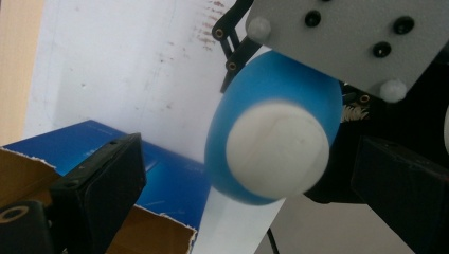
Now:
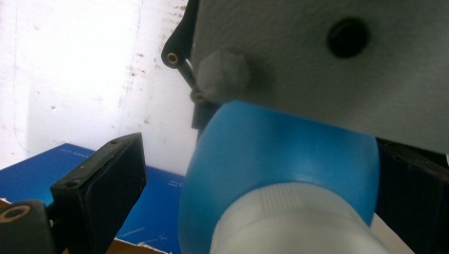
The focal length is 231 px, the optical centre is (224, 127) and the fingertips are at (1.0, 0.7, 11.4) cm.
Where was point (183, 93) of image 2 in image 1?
[208, 82]
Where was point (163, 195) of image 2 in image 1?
[181, 176]
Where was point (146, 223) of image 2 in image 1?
[166, 197]
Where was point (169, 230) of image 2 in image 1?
[187, 205]
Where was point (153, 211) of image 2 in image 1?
[171, 188]
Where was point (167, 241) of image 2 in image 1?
[185, 215]
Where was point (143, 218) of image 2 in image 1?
[162, 192]
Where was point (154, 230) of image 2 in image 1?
[173, 204]
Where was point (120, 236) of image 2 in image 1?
[144, 205]
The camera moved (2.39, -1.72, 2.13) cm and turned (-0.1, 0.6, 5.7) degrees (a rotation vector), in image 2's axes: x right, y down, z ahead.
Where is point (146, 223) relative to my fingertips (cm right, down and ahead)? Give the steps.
Same point in image 1: (166, 197)
Lens distortion: small
Without the rotation = (166, 197) rotated by (0.1, -0.6, -5.7) degrees = (171, 202)
Shift in x = 171 - 146 = 25 px
Pixels from centre = 171 - 224 = -53 px
Depth = (focal length × move right - pixels from centre × move ahead) / shift = (231 × 2.39 - (-53) × 2.13) / 25 = (552.09 - (-112.89)) / 25 = 664.98 / 25 = 26.6 cm
Right of the camera ≈ -9.1 cm
Down from the camera ≈ 11.2 cm
Offset = (right, down, depth) - fingertips = (-9.1, 11.2, 26.6) - (1.0, 0.7, 11.4) = (-10.1, 10.5, 15.2) cm
Between the fingers? no
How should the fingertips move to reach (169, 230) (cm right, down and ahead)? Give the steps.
Same point in image 1: (187, 205)
Lens distortion: small
Without the rotation = (187, 205) rotated by (0.1, -0.6, -5.7) degrees = (192, 208)
Shift in x = 192 - 169 = 23 px
Pixels from centre = 192 - 224 = -32 px
Depth = (focal length × move right - pixels from centre × move ahead) / shift = (231 × 2.39 - (-32) × 2.13) / 23 = (552.09 - (-68.16)) / 23 = 620.25 / 23 = 27.0 cm
Right of the camera = (x - centre x) × depth / focal length = (169 - 224) × 27.0 / 231 = -6.4 cm
Down from the camera = (y - centre y) × depth / focal length = (230 - 127) × 27.0 / 231 = 12.0 cm
Offset = (right, down, depth) - fingertips = (-6.4, 12.0, 27.0) - (1.0, 0.7, 11.4) = (-7.4, 11.3, 15.6) cm
Between the fingers? no
